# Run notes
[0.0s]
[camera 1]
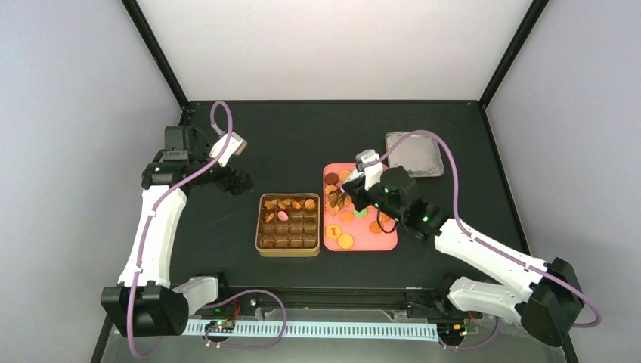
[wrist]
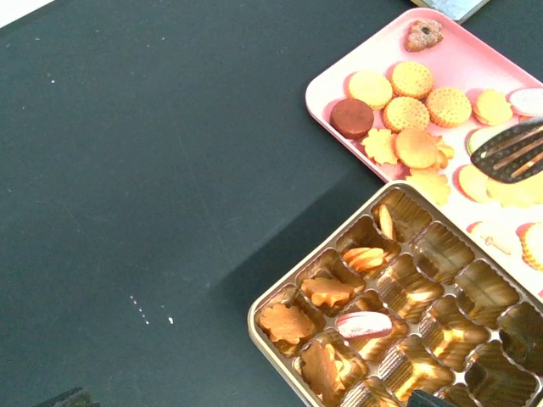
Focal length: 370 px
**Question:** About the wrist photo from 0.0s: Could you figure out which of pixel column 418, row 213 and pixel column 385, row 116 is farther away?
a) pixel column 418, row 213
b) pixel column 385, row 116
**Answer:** b

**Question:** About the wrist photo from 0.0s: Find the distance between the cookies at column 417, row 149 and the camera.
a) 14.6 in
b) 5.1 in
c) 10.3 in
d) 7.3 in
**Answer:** a

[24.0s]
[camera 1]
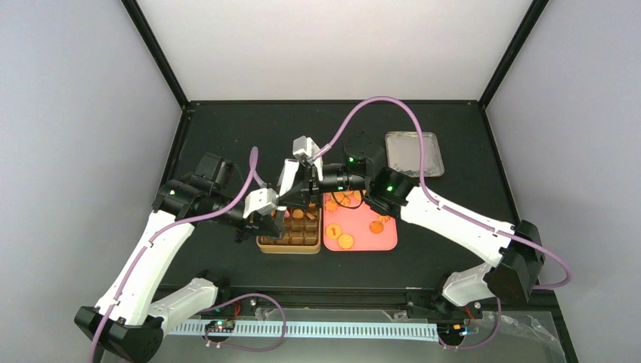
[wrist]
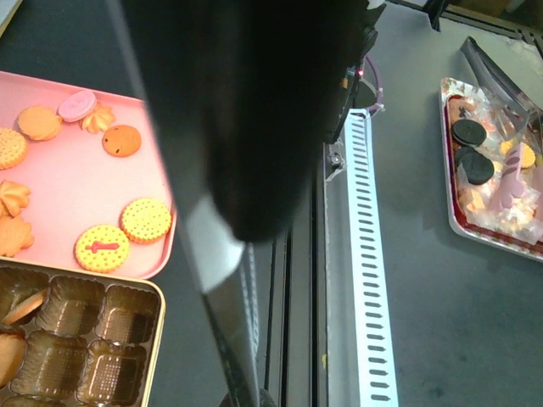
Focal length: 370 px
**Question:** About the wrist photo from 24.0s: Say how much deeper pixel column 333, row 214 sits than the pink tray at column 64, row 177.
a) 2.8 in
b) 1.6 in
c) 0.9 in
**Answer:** a

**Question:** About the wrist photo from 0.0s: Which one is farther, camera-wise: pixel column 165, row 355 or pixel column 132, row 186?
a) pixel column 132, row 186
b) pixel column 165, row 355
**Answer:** a

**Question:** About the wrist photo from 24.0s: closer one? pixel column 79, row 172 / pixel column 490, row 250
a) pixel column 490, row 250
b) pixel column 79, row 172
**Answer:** b

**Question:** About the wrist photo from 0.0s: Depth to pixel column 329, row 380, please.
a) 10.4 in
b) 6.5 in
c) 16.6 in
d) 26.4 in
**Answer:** a

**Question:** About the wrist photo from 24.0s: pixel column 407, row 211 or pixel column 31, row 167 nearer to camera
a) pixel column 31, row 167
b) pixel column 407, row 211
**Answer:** a

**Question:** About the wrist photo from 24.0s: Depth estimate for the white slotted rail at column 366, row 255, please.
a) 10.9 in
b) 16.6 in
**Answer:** b

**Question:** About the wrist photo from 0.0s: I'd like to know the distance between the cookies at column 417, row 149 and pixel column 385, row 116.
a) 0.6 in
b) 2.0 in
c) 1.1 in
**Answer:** b

